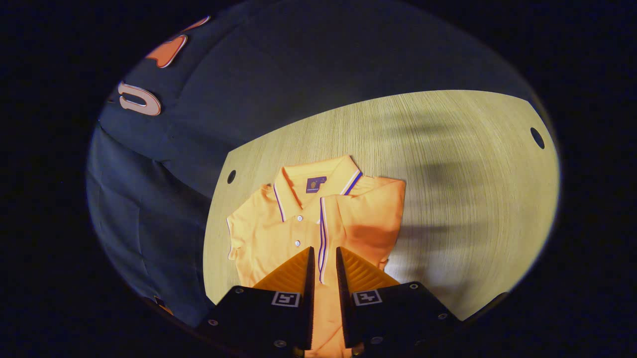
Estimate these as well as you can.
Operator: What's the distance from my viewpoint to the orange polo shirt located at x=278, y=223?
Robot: roughly 26.3 cm
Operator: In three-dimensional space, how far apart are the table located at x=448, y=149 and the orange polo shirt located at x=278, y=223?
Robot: roughly 30.1 cm
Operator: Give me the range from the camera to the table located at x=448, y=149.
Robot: roughly 16.2 cm
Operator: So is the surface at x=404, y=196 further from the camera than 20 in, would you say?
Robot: nope
